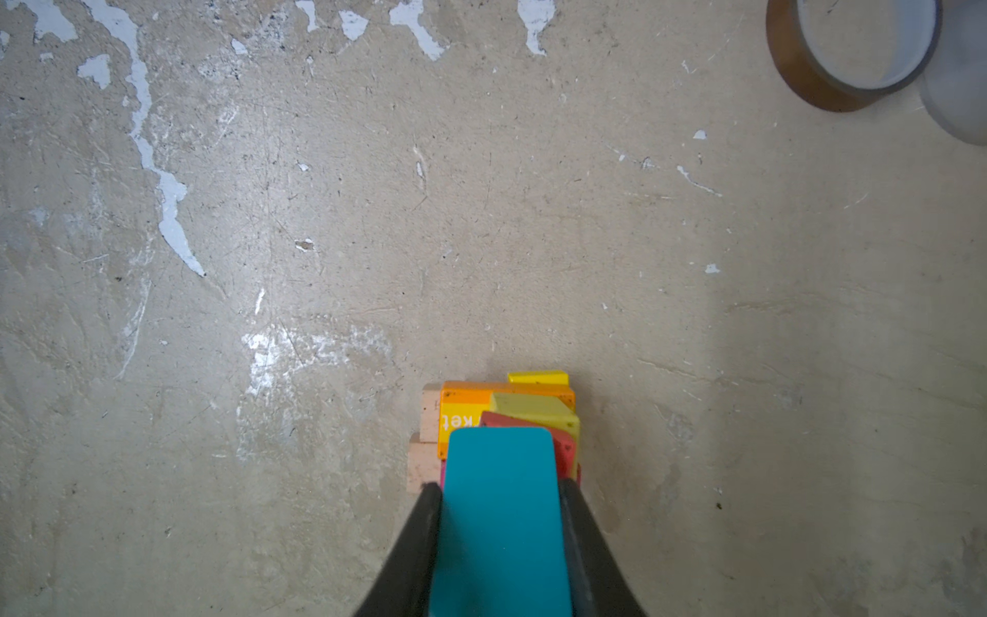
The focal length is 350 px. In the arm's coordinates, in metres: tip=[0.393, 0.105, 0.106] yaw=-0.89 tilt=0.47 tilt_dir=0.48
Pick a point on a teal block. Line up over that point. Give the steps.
Teal block: at (499, 528)
Spot straight below the gripper: (488, 504)
Error right in the image ≈ 0.001 m
Error up in the image ≈ 0.004 m
Image right, in the arm's axes = (cos(yaw), sin(yaw)) = (cos(-0.89), sin(-0.89)) = (0.629, -0.777)
Image up, in the arm's axes = (-sin(yaw), cos(yaw)) = (0.777, 0.629)
Move = error right · image right + error up · image up = 0.001 · (0.629, -0.777) + 0.004 · (0.777, 0.629) = (0.004, 0.002) m
Goal = tip + move = (0.393, 0.105) + (0.004, 0.002) = (0.397, 0.107) m
Distance to move = √(0.004² + 0.002²) = 0.004 m
Lined up before the move (within 0.02 m)? 0.004 < 0.02, so yes
